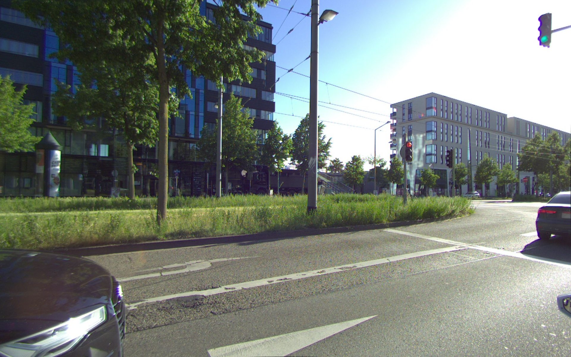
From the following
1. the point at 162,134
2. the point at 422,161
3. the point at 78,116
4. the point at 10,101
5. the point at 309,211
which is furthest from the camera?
the point at 422,161

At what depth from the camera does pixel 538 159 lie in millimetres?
44641

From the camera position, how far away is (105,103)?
1510 centimetres

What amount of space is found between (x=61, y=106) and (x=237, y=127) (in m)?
17.8

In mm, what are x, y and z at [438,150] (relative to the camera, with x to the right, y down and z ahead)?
(38938, -7566, 75512)

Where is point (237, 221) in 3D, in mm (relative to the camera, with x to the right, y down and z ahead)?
(-1408, 1113, 8236)

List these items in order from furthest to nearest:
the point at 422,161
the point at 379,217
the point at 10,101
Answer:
the point at 422,161 → the point at 10,101 → the point at 379,217

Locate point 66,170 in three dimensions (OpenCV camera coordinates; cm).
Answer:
(-2684, -114, 3546)

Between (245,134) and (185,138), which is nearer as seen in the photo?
(245,134)

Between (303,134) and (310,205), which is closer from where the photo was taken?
(310,205)

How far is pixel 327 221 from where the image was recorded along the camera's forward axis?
9.43 metres

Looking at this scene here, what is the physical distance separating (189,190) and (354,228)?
3778 cm

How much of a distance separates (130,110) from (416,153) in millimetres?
74221

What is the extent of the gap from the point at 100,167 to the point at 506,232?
42.0 metres

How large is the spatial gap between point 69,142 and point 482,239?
1697 inches

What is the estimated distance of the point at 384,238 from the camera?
7.94 m

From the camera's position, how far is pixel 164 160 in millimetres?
7663

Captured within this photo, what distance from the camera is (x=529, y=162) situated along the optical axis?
44665mm

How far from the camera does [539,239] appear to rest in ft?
26.7

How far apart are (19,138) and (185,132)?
1958cm

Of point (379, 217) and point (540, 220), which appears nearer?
point (540, 220)

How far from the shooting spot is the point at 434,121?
74.9 metres

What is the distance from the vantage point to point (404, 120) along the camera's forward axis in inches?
3147
